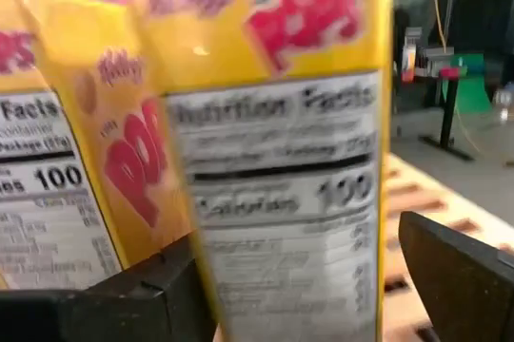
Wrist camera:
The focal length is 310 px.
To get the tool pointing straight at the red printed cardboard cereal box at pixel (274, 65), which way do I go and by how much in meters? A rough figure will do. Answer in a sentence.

To line the gripper up with the red printed cardboard cereal box at pixel (274, 65), it should move 0.01 metres to the left and 0.05 metres up.

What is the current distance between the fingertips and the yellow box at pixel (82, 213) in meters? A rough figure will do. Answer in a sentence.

The distance from the fingertips to the yellow box at pixel (82, 213) is 0.07 metres.

